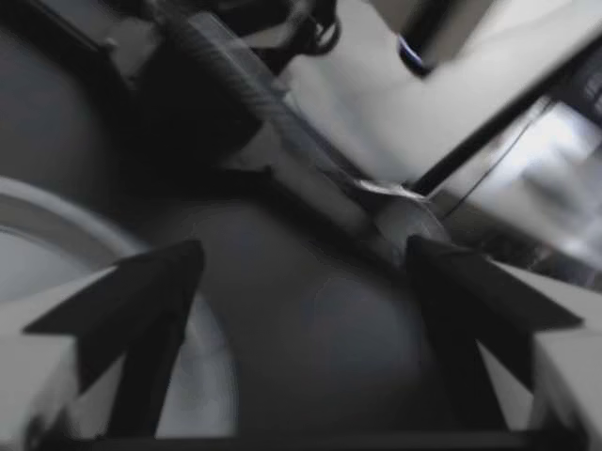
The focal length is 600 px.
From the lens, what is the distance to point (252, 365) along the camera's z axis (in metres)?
0.460

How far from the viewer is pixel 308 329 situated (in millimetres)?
541

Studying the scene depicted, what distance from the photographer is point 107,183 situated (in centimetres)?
46.3

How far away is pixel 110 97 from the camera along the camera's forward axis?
52.9cm

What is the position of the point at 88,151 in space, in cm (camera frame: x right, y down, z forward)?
(-18.1, -5.5, 46.9)

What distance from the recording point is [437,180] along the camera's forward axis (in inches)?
31.11

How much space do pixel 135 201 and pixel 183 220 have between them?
0.045 meters

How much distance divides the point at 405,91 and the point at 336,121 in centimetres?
11.8

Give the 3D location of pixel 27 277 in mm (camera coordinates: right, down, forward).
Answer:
(-176, 34, 361)

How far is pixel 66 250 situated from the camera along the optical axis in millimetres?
396

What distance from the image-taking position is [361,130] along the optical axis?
3.106ft

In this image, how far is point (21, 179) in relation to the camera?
0.405m

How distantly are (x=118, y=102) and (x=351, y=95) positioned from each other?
487 millimetres

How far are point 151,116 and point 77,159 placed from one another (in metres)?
0.092

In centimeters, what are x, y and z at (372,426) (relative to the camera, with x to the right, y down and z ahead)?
(4.5, 17.8, 52.2)

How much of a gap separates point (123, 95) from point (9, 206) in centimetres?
17.5

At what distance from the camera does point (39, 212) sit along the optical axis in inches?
15.68
